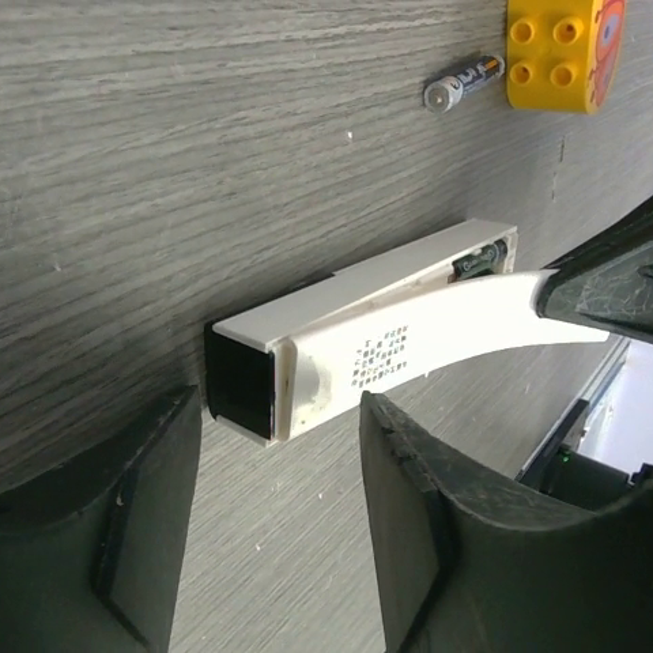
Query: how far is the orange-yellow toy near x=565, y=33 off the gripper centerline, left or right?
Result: Right by 10.6 centimetres.
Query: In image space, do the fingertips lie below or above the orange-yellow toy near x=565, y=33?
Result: Below.
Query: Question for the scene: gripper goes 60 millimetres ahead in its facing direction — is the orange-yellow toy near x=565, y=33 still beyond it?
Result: Yes.
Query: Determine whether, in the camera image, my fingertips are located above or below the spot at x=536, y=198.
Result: Below.
